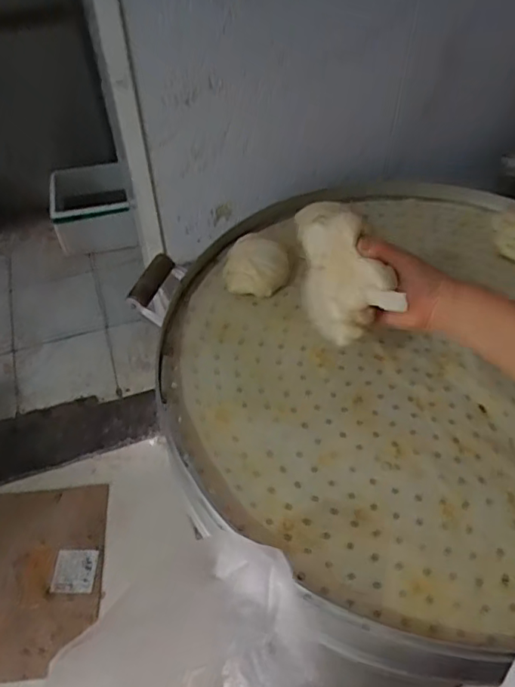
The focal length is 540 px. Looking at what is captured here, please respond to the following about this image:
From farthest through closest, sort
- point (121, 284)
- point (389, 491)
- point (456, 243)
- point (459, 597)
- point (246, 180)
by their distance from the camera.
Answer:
point (121, 284)
point (246, 180)
point (456, 243)
point (389, 491)
point (459, 597)

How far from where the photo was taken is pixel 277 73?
70.4cm

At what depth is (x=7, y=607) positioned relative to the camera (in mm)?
1233

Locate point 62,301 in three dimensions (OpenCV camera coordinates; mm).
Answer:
(-683, -147, 1894)

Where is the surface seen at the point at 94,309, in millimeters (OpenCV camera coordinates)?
(-556, -115, 1849)

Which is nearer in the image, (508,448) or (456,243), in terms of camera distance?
(508,448)

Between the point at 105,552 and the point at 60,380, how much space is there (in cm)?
55.8

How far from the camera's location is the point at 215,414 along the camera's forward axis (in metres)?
0.64

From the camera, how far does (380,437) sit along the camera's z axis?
2.055 feet

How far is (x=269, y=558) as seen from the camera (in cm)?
43.6

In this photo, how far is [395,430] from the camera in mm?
632

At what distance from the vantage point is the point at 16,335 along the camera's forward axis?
1.84 meters

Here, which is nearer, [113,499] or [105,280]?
[113,499]

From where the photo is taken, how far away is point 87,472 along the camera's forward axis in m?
1.47

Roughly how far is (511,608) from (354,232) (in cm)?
37.9

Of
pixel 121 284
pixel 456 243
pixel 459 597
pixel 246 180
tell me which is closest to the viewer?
pixel 459 597

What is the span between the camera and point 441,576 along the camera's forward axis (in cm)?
53.2

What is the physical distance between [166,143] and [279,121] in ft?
0.61

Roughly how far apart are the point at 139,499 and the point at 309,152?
38.19 inches

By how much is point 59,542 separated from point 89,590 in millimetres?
152

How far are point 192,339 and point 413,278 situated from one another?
336 millimetres

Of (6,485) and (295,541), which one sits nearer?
(295,541)

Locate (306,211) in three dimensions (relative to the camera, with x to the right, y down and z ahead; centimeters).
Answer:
(7.5, -19.9, 81.6)
